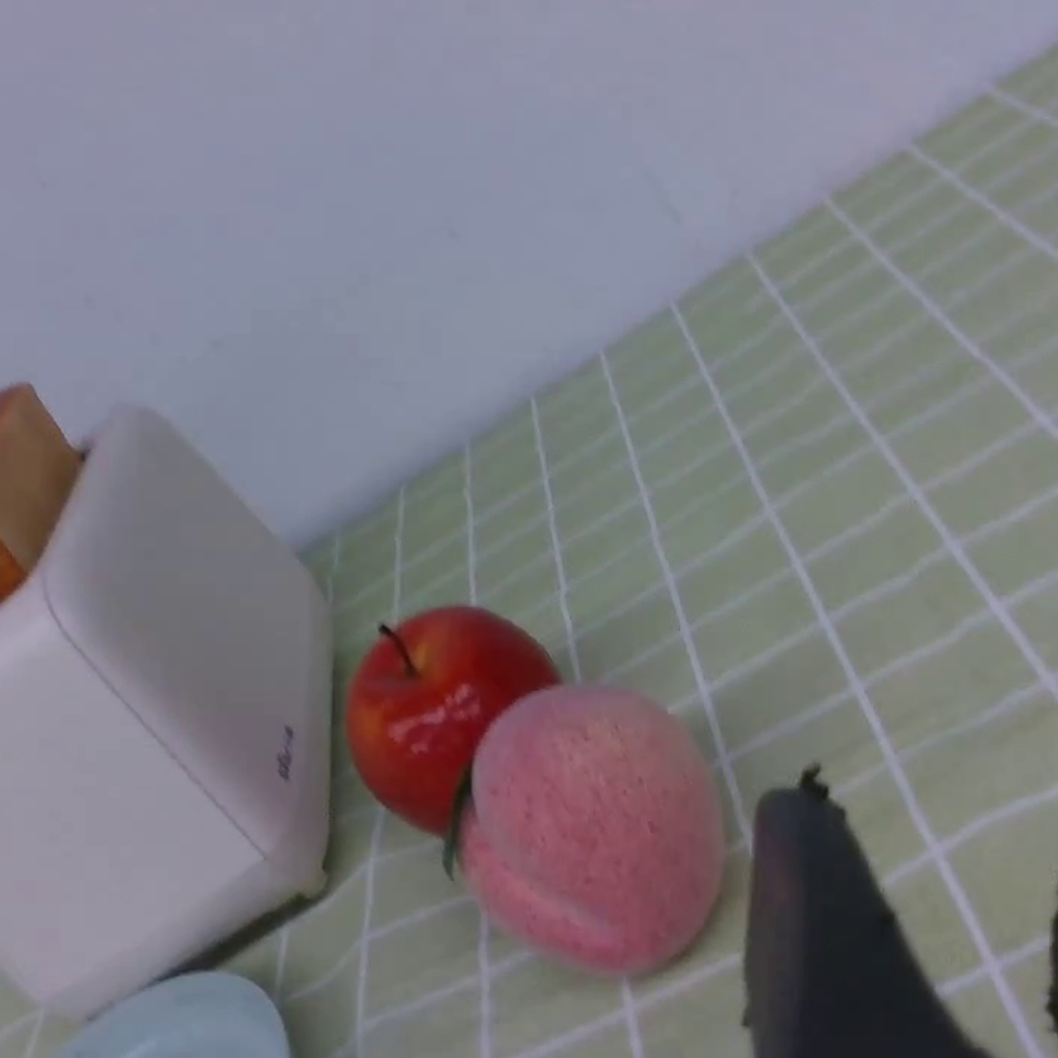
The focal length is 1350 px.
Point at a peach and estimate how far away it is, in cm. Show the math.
Position in the image: (590, 828)
Opposite edges: (571, 965), (620, 691)
Span in pixels = sqrt((620 - 571)^2 + (965 - 691)^2) = 278 px
Physical span ≈ 7.7 cm
Depth = focal length * physical span / span in pixels = 1350 * 7.7 / 278 = 37.4 cm
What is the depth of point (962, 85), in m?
0.727
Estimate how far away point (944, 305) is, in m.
0.577
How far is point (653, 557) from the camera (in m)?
0.570
